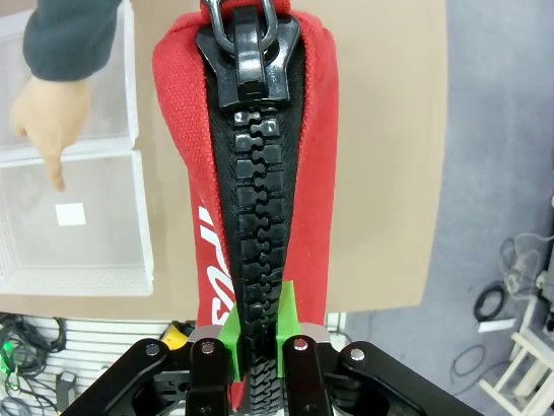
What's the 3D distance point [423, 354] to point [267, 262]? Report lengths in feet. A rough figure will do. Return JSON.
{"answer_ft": 7}

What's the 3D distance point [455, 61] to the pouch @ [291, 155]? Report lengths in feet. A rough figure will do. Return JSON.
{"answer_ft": 5}

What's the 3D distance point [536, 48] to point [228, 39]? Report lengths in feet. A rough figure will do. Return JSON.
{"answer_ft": 7}

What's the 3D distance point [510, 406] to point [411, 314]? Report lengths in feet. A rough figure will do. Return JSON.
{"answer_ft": 3}

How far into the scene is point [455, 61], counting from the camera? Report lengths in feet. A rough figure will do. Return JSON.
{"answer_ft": 5}

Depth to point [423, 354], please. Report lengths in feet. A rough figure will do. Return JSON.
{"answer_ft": 6}

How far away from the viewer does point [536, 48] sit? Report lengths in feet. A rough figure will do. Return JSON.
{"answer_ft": 5}

